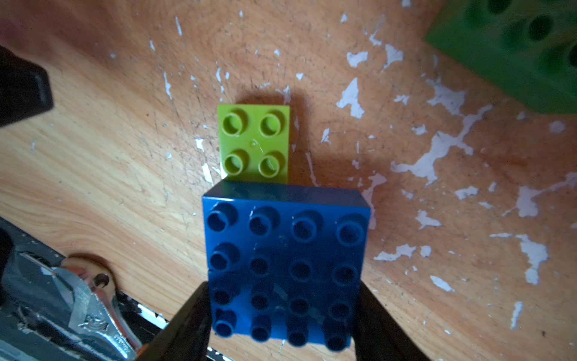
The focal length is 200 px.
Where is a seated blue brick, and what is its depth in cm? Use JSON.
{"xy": [285, 235], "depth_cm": 7.8}
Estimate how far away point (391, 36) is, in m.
0.09
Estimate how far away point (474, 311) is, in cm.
12.0
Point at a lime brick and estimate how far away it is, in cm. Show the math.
Position in the image: (253, 127)
Endpoints: (219, 142), (288, 144)
Size in pixels = sqrt((288 - 219)**2 + (144 - 142)**2) = 69 px
Actual size ~ 3.2 cm
Distance = focal length * actual size / size in pixels = 200 * 3.2 / 69 = 9.3 cm
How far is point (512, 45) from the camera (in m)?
0.07
